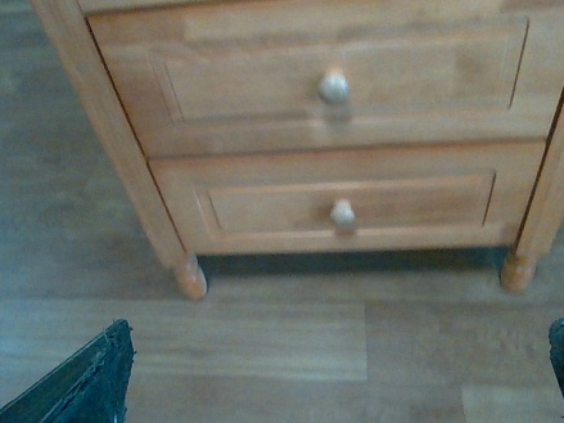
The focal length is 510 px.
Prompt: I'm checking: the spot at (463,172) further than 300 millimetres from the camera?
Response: Yes.

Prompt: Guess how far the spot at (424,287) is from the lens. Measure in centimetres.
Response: 66.4

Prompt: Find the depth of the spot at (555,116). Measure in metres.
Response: 0.437

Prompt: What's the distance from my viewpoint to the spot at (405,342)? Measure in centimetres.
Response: 61.4

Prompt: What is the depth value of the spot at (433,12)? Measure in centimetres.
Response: 37.0

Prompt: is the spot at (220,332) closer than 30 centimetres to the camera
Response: No.

